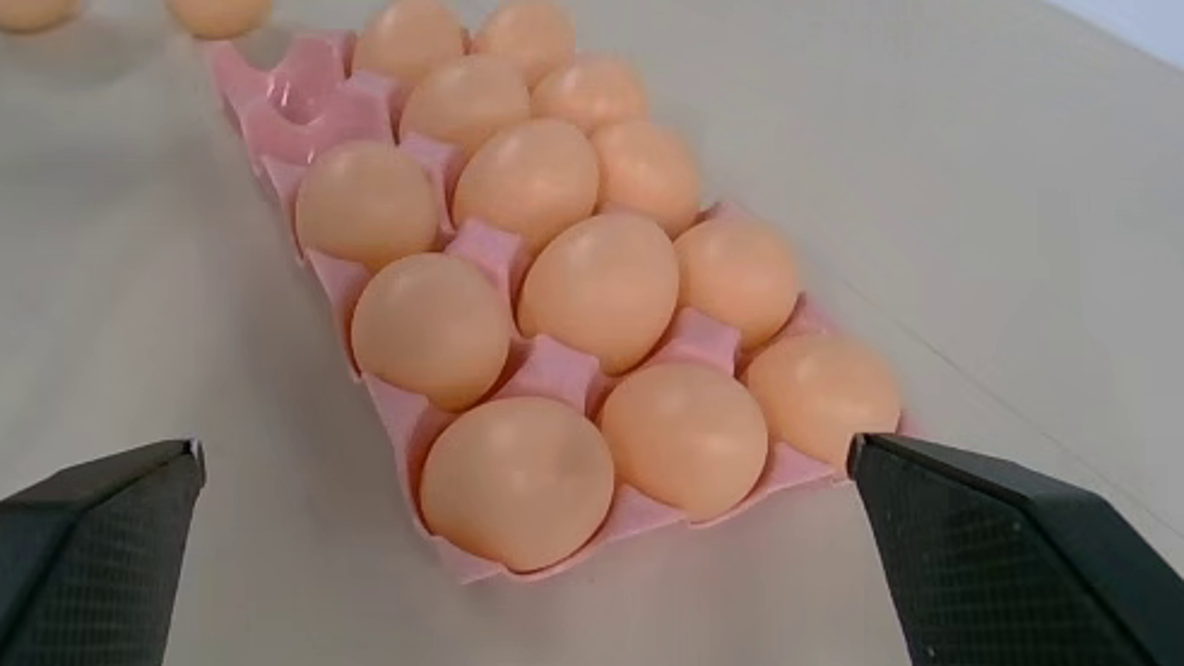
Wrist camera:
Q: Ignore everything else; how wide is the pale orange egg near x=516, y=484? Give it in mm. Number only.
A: 40
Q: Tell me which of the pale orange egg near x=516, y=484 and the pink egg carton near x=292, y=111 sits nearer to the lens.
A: pale orange egg
